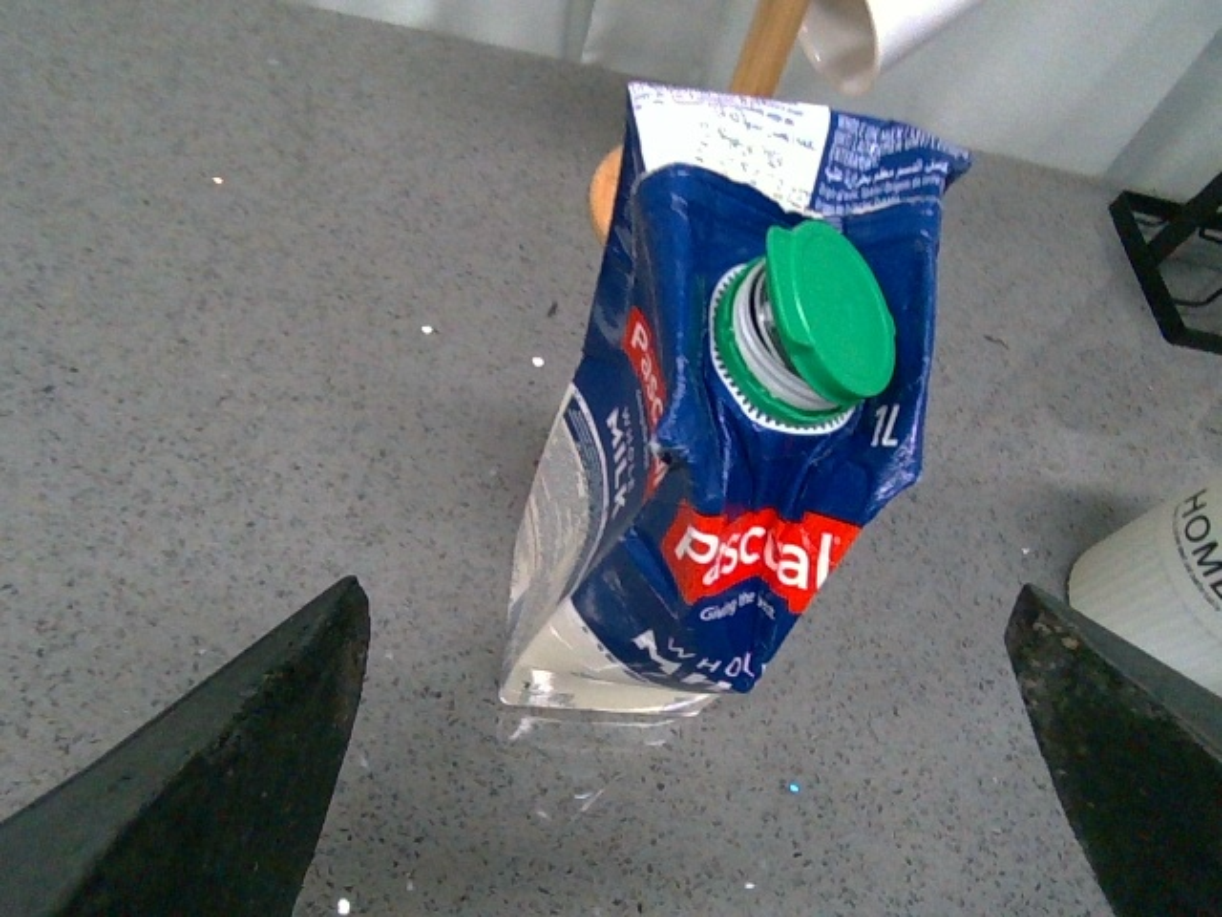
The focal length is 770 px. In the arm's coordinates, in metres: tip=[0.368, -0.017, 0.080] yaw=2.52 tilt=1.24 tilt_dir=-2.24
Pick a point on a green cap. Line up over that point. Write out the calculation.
Green cap: pixel (833, 319)
Where the gripper would land: (547, 904)
Gap right in the picture: about 0.022 m
Gap up in the picture: about 0.044 m
Picture right, in the arm's axes = (cos(yaw), sin(yaw)) = (cos(2.52), sin(2.52)) = (-0.813, 0.582)
Picture up, in the arm's axes = (-sin(yaw), cos(yaw)) = (-0.582, -0.813)
Move = gap right * picture right + gap up * picture up = 0.022 * (-0.813, 0.582) + 0.044 * (-0.582, -0.813) = (-0.043, -0.023) m
New position = tip + move = (0.368, -0.017) + (-0.043, -0.023) = (0.325, -0.040) m
Length of the move = sqrt((-0.043)^2 + (-0.023)^2) = 0.049 m
Lined up before the move (within 0.02 m)? 0.049 >= 0.02, so no
